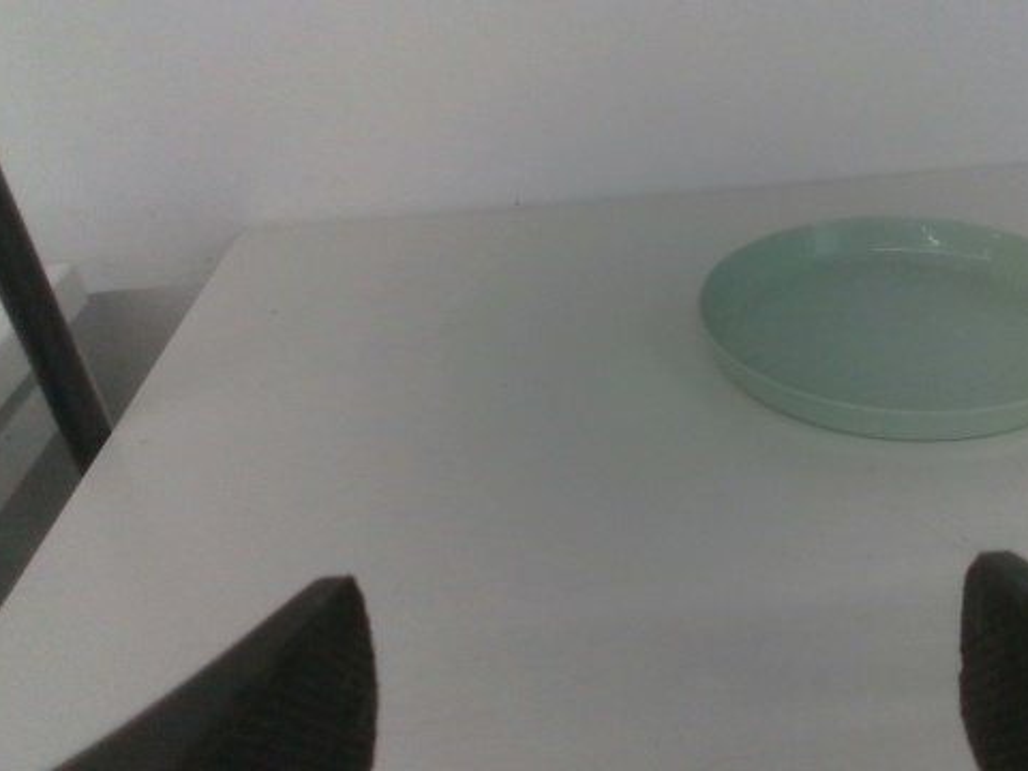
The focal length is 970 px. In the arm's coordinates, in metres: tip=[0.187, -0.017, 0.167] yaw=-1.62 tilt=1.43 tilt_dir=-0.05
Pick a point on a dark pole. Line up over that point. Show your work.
Dark pole: at (22, 279)
Going straight down, the gripper lands: below the image
Error right in the image ~ -0.256 m
Error up in the image ~ 0.281 m
Image right, in the arm's axes = (cos(yaw), sin(yaw)) = (cos(-1.62), sin(-1.62)) = (-0.049, -0.999)
Image up, in the arm's axes = (-sin(yaw), cos(yaw)) = (0.999, -0.049)
Move = error right * image right + error up * image up = -0.256 * (-0.049, -0.999) + 0.281 * (0.999, -0.049) = (0.293, 0.242) m
New position = tip + move = (0.187, -0.017) + (0.293, 0.242) = (0.480, 0.225) m
Length of the move = sqrt(0.293**2 + 0.242**2) = 0.380 m
Already lined up (within 0.02 m)? 0.380 >= 0.02, so no
